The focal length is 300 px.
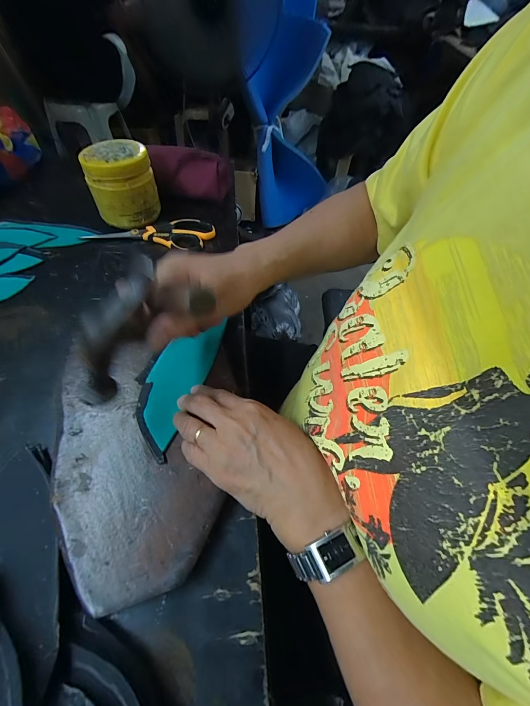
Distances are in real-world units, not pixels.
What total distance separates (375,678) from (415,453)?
5.30 inches

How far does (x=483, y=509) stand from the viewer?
12.7 centimetres

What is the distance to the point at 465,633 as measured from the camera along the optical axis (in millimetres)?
127

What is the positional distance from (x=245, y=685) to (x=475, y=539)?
7.81 inches

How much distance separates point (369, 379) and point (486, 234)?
10.3cm

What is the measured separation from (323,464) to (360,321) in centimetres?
10.8

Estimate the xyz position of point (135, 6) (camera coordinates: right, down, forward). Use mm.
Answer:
(-535, -1431, 1232)

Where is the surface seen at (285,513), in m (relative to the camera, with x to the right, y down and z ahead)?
(0.014, 0.108, 0.200)

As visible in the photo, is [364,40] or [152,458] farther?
[364,40]

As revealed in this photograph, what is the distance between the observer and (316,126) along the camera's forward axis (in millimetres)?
1552

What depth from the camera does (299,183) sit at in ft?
5.389

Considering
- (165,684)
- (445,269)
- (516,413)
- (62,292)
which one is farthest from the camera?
(62,292)

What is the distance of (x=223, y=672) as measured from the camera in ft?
0.685

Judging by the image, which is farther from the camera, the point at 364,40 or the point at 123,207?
the point at 364,40

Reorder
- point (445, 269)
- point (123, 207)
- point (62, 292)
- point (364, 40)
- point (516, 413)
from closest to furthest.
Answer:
point (516, 413), point (445, 269), point (62, 292), point (123, 207), point (364, 40)

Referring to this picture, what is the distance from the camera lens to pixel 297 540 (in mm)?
194

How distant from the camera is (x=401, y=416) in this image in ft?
0.548

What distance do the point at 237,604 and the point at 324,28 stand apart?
1.704 metres

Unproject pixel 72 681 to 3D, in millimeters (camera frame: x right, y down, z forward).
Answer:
(-121, 207, 188)

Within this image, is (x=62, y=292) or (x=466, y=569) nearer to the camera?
(x=466, y=569)

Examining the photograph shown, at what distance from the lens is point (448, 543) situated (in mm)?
135

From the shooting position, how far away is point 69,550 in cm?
22.8

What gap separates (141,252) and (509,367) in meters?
0.474
